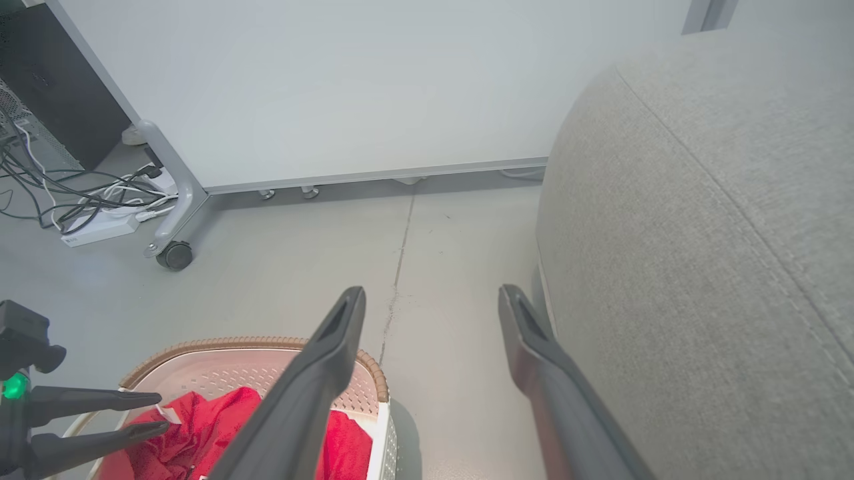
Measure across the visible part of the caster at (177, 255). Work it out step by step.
Physical span ~ 6.4 cm
Endpoints: (165, 267), (189, 244)
Span in pixels = sqrt((189 - 165)**2 + (267 - 244)**2) = 33 px
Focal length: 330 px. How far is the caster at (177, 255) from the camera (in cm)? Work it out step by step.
Distance = focal length * physical span / span in pixels = 330 * 6.4 / 33 = 64.0 cm
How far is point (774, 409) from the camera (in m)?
0.11
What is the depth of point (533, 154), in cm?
64.7
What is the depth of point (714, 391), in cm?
13.0
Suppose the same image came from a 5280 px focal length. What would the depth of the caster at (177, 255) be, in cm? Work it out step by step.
Distance = focal length * physical span / span in pixels = 5280 * 6.4 / 33 = 1024.0 cm
